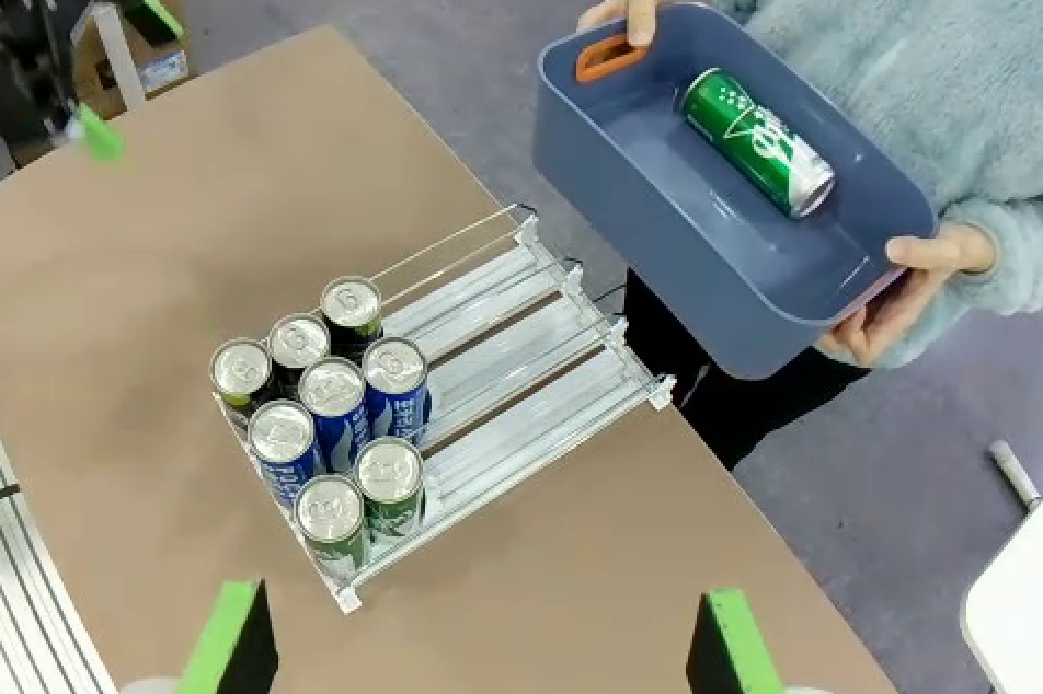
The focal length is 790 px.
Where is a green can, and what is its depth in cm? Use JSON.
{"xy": [391, 463], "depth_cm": 58.5}
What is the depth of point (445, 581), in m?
0.69
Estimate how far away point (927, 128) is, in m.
0.55
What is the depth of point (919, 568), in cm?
166.4
